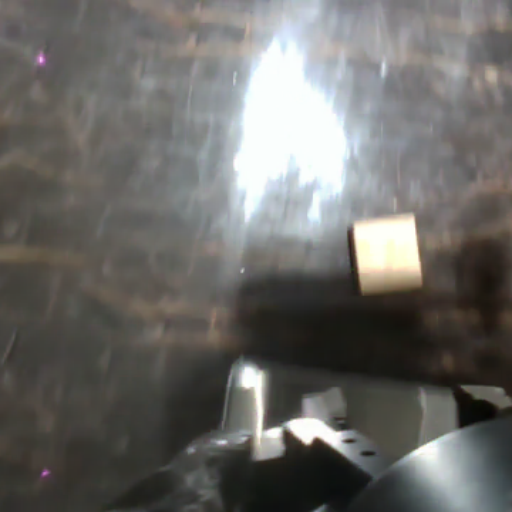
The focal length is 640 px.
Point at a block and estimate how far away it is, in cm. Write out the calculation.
Location: (387, 255)
Edge pixels: (381, 216), (390, 292)
Size in pixels = √((390 − 381)² + (292 − 216)²) = 77 px
Actual size ≈ 3.8 cm
Depth = focal length × actual size ÷ size in pixels = 640 × 3.8 ÷ 77 = 31.6 cm
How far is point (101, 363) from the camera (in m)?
0.34
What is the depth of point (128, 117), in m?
0.33
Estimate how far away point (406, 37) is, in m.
0.33
